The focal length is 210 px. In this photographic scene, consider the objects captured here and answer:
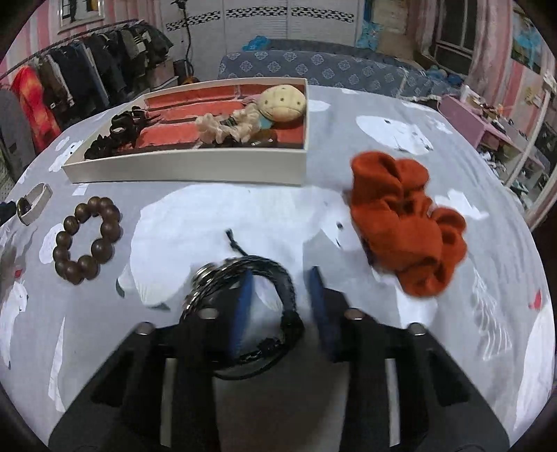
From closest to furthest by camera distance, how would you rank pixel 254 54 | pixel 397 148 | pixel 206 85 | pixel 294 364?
pixel 294 364, pixel 397 148, pixel 206 85, pixel 254 54

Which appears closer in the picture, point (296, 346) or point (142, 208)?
point (296, 346)

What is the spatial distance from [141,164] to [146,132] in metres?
0.14

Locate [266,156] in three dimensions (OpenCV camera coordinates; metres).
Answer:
(-0.009, -0.049, 0.156)

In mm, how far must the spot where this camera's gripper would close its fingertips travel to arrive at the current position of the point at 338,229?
53

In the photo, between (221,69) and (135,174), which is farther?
(221,69)

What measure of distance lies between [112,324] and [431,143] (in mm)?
390

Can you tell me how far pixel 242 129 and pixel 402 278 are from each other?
6.93 inches

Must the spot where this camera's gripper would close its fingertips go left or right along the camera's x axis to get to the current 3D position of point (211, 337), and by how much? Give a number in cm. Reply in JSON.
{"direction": "left", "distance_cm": 2.5}

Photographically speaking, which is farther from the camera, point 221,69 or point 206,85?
point 221,69

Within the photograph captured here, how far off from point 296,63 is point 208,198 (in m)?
1.37

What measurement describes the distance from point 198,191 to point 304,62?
1.37 meters

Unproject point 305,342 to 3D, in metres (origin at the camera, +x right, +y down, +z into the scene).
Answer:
(0.014, 0.064, 0.099)

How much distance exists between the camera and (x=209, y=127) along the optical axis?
0.18m

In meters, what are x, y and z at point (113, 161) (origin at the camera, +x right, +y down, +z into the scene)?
(-0.172, -0.062, 0.170)

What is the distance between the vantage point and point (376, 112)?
0.925 ft

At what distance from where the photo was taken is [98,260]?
12.3 cm

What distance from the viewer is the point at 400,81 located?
1.09 m

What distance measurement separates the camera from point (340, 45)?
217.3cm

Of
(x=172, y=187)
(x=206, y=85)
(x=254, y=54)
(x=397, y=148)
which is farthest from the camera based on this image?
(x=254, y=54)

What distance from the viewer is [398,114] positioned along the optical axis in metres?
0.28

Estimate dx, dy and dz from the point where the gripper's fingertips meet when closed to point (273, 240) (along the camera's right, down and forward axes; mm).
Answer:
(-4, -24, 11)

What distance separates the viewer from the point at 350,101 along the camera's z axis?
1.004ft

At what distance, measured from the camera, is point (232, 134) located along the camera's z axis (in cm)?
18.0

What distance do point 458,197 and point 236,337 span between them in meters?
0.23

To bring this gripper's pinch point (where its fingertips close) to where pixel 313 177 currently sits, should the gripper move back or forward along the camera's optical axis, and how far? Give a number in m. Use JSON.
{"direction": "forward", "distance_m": 0.049}

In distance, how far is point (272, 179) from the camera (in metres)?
0.17
